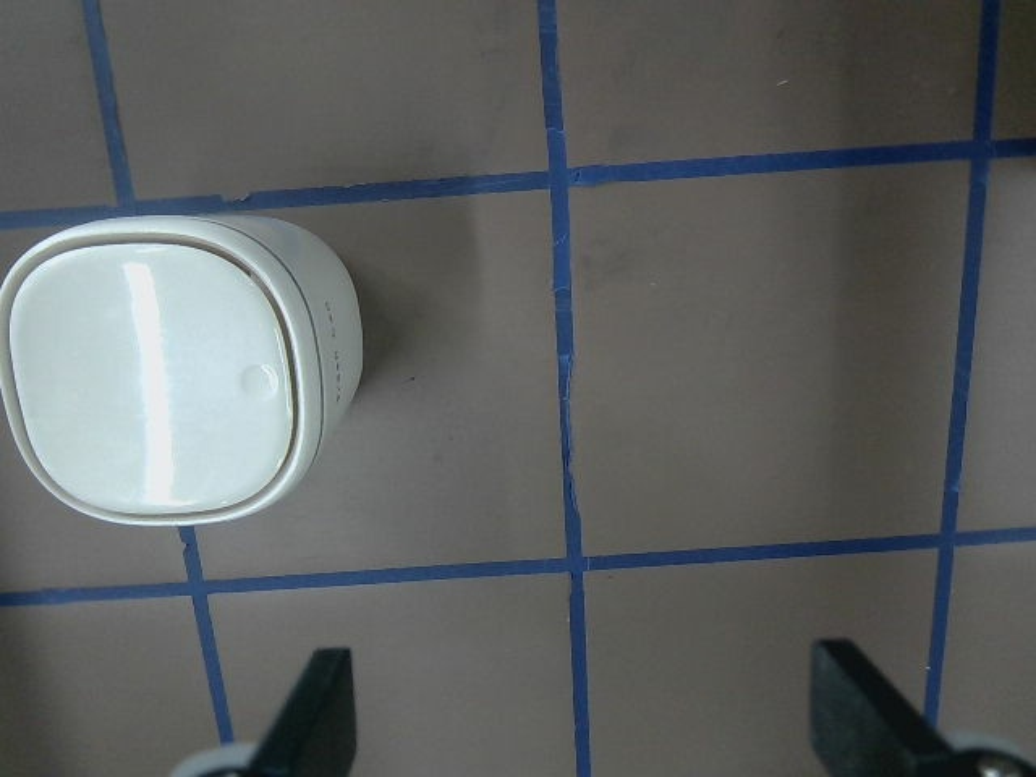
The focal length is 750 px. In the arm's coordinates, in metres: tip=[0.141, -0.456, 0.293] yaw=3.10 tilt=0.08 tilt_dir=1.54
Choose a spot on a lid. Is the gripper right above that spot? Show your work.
Lid: at (149, 356)
Spot straight below the gripper: (541, 393)
Error right in the picture ≈ -0.158 m
Error up in the picture ≈ 0.047 m
Picture right, in the arm's axes = (cos(yaw), sin(yaw)) = (cos(3.10), sin(3.10)) = (-0.999, 0.042)
Picture up, in the arm's axes = (-sin(yaw), cos(yaw)) = (-0.042, -0.999)
Move = error right · picture right + error up · picture up = -0.158 · (-0.999, 0.042) + 0.047 · (-0.042, -0.999) = (0.156, -0.054) m
New position = tip + move = (0.141, -0.456) + (0.156, -0.054) = (0.297, -0.510) m
Distance to move = √(0.156² + (-0.054)²) = 0.165 m
Lined up (within 0.02 m)? 0.165 ≥ 0.02, so no
